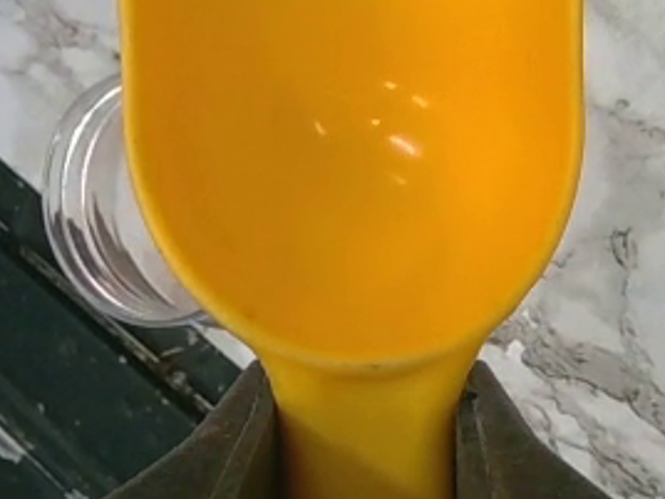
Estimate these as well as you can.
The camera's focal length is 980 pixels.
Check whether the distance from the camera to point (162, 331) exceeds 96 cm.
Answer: Nope
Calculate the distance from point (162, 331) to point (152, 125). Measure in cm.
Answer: 27.4 cm
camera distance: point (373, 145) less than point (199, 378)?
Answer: Yep
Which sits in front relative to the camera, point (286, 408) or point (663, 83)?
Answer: Point (286, 408)
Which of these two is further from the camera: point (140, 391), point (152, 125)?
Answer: Point (140, 391)
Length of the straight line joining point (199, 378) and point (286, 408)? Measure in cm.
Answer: 27.6 cm
